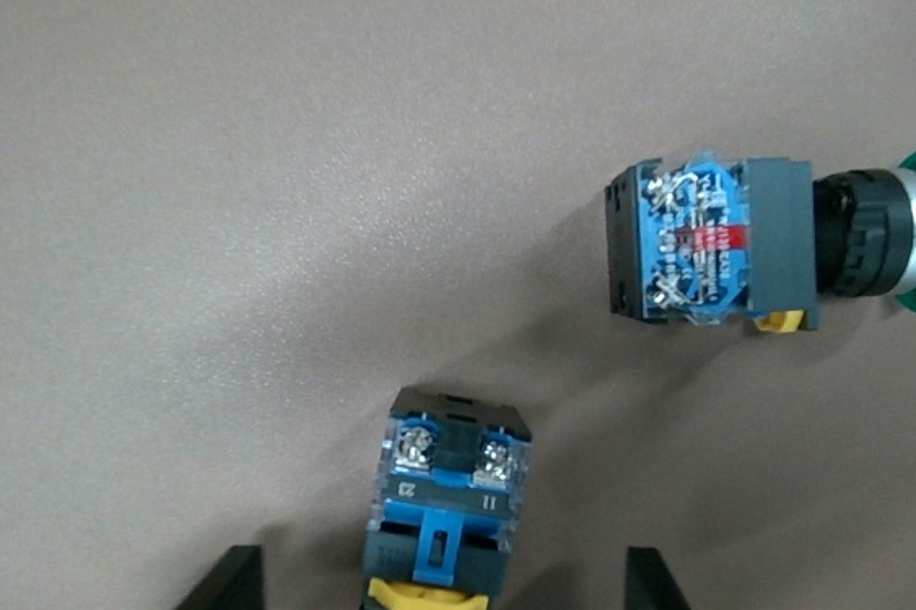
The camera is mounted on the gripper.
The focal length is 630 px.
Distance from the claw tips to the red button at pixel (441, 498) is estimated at 4.8 centimeters.
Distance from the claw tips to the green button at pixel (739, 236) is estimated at 10.8 centimeters.
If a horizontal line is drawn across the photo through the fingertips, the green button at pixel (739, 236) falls above it.
